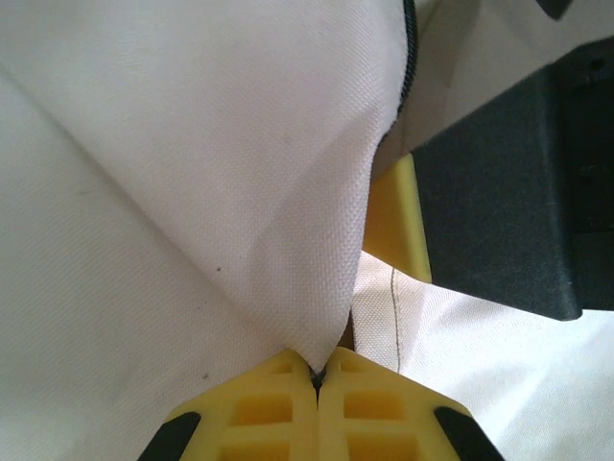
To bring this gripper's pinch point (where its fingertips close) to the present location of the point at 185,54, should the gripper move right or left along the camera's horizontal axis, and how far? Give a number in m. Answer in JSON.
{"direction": "left", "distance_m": 0.042}

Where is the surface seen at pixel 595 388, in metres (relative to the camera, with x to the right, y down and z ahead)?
(0.143, 0.079, 0.185)

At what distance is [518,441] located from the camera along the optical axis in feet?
0.601

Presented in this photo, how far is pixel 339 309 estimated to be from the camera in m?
0.089

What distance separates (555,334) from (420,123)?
0.398 feet

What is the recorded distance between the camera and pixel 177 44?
120 millimetres

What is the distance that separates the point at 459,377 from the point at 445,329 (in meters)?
0.028

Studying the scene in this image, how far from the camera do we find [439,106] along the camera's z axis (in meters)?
0.155

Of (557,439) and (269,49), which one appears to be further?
(557,439)

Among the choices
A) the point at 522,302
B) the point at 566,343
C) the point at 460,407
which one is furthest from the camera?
the point at 566,343

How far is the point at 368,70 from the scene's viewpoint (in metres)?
0.101

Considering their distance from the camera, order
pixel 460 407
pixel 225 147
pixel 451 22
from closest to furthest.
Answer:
pixel 460 407 → pixel 225 147 → pixel 451 22

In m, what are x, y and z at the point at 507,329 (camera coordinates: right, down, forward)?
(0.090, 0.045, 0.170)

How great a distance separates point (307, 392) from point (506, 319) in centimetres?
13.3

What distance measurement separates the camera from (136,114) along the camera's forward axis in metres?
0.121

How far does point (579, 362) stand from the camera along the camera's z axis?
0.604ft

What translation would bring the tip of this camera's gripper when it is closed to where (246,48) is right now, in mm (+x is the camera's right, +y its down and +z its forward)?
(-21, -90, 20)

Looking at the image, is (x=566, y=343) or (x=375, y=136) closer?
(x=375, y=136)

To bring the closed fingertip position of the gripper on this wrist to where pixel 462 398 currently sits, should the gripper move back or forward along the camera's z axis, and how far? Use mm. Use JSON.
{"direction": "forward", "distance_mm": 82}

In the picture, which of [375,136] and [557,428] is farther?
[557,428]

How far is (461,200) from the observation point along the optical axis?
0.090 metres

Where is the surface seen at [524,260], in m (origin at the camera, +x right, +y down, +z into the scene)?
(0.048, 0.007, 0.083)

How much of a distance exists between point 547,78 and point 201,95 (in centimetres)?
9.2

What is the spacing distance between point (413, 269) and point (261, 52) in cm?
7.8

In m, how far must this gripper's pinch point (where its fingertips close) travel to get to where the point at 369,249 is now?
0.041

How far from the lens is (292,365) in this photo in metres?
0.081

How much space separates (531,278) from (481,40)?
0.114 metres
